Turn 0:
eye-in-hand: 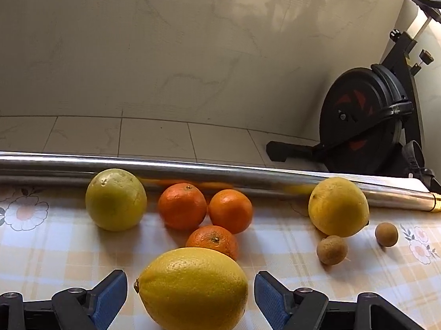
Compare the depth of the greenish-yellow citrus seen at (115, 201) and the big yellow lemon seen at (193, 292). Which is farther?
the greenish-yellow citrus
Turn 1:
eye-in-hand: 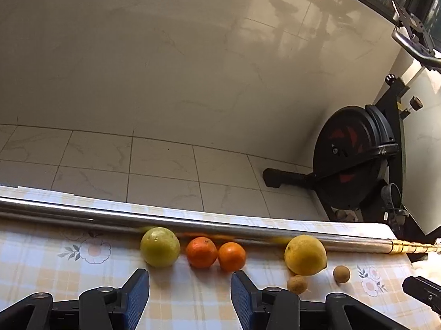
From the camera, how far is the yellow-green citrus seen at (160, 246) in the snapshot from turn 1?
approx. 319 mm
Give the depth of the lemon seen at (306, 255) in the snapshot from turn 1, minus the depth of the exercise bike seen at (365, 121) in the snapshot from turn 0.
-539 mm
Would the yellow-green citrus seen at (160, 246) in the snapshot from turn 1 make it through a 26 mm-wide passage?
nope
